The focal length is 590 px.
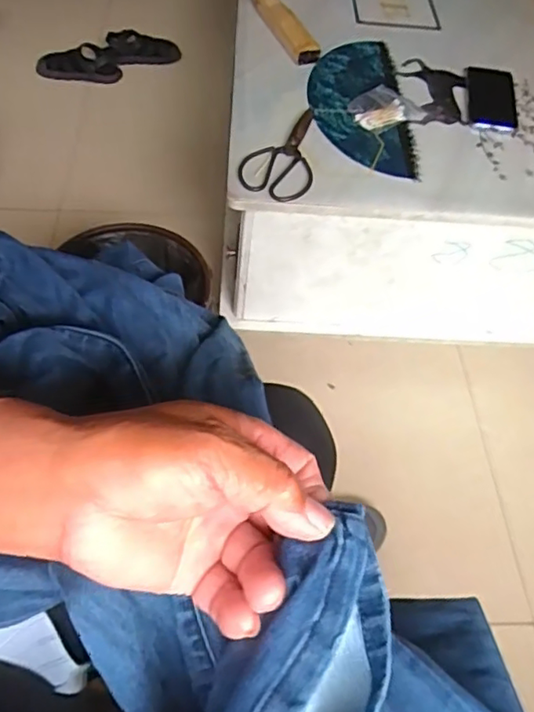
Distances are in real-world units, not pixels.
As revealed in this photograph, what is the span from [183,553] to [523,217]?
2.322 ft

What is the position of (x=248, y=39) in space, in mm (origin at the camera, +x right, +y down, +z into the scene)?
(-32, -546, 968)

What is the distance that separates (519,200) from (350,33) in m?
0.473

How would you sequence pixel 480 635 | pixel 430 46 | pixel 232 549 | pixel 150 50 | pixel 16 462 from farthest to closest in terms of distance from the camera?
pixel 150 50 → pixel 430 46 → pixel 480 635 → pixel 232 549 → pixel 16 462

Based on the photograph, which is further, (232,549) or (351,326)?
(351,326)

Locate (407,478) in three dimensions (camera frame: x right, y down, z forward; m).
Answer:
(0.239, 0.203, 1.036)

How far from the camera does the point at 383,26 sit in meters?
1.034

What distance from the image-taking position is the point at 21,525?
263mm

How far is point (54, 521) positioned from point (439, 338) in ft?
2.949

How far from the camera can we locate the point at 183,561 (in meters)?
0.300

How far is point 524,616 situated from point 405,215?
622mm

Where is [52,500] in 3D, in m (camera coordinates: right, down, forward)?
(-0.092, 0.061, 0.260)

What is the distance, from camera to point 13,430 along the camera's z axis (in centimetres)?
26.8

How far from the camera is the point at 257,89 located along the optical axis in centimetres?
92.9

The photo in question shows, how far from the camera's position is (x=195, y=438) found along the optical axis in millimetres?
265

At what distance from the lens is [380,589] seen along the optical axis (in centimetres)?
29.2

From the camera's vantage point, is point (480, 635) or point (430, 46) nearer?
point (480, 635)

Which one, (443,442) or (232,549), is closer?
(232,549)

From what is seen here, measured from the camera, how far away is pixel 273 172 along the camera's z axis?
777 millimetres

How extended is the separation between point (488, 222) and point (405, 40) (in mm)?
433

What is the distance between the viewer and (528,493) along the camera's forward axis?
3.383ft

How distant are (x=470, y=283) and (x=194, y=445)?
79.2cm

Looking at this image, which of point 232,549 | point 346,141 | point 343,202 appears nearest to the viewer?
point 232,549
